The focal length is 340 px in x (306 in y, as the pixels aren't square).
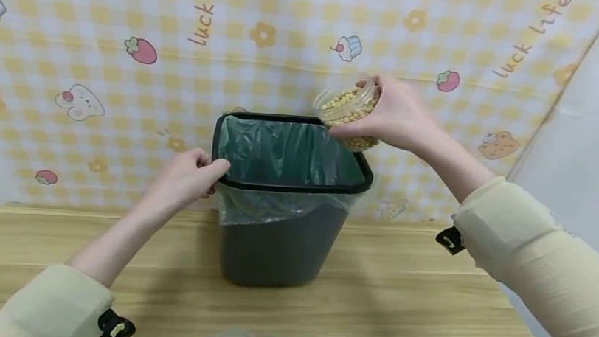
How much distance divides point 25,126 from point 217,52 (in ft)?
1.175

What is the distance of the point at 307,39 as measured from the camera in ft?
1.741

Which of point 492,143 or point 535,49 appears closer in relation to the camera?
point 535,49

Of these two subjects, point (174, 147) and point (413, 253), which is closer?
point (174, 147)

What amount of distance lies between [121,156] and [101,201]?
13.9 cm

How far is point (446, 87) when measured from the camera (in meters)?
0.628

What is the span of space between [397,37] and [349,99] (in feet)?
0.593

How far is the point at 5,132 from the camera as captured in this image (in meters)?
0.559

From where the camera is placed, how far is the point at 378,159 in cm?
68.3

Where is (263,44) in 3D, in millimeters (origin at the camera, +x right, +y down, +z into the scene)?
(-55, -209, 532)

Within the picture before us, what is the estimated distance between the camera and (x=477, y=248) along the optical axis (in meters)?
0.335

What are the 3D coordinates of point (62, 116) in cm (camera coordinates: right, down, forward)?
(-39.5, -9.7, 55.6)

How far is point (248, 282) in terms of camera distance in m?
0.577

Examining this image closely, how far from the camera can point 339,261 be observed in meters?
0.662

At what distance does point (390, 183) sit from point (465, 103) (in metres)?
0.215

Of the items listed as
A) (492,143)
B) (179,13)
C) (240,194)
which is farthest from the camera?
(492,143)

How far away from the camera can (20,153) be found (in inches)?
23.15

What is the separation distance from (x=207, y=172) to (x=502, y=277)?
0.328m

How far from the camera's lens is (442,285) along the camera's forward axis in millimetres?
660

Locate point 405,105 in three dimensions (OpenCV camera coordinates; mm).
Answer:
(116, -76, 388)

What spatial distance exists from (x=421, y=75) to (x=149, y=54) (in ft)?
1.431

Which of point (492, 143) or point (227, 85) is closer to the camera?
point (227, 85)

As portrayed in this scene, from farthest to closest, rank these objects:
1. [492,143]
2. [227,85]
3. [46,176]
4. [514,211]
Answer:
[492,143], [46,176], [227,85], [514,211]
